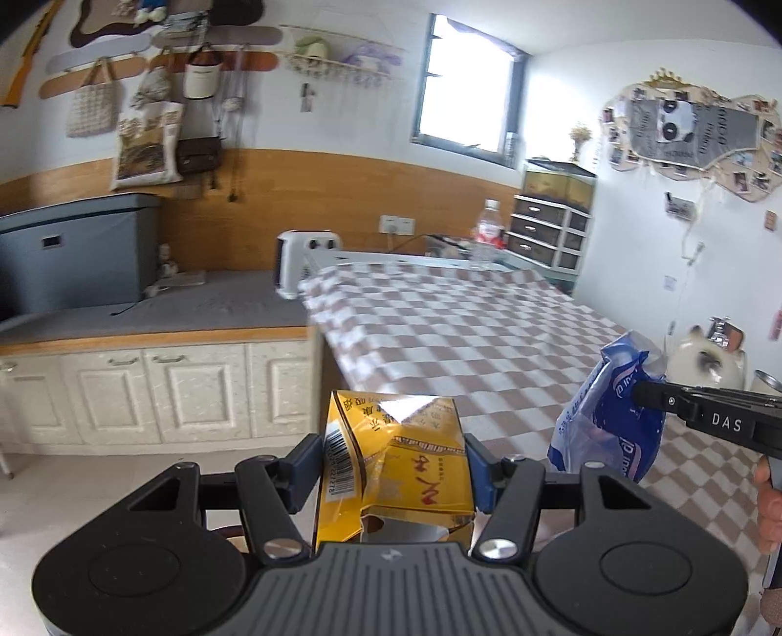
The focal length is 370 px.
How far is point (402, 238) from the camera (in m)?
1.698
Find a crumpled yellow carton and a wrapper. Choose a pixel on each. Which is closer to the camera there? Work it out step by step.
Crumpled yellow carton: pixel (396, 470), depth: about 11.3 cm
Wrapper: pixel (611, 421), depth: about 22.3 cm
Depths: 11.3 < 22.3
Closer: crumpled yellow carton
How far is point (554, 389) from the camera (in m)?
0.443
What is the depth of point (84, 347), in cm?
84.1
